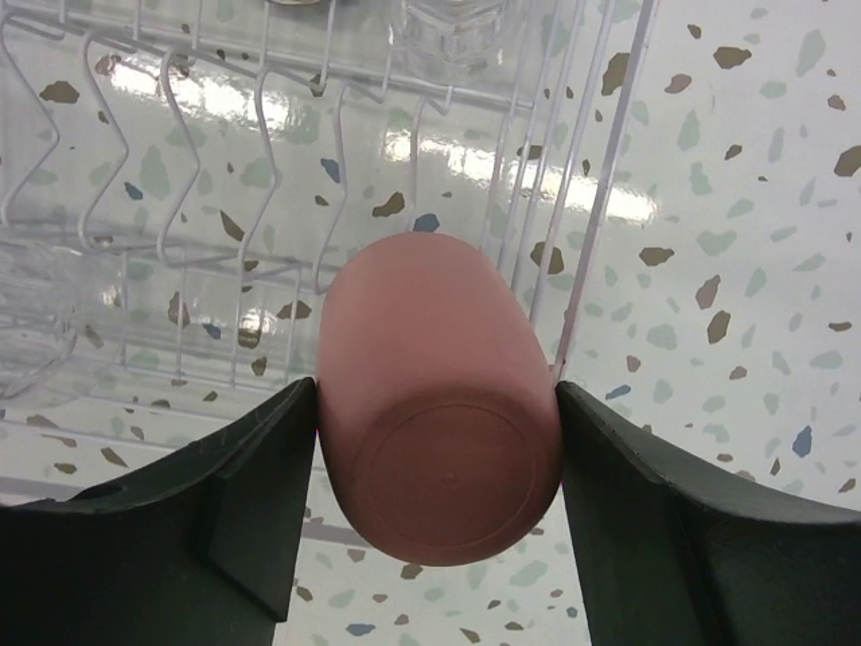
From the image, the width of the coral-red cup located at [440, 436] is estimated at 5.5 centimeters.
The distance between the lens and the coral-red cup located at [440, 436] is 11.3 centimeters.
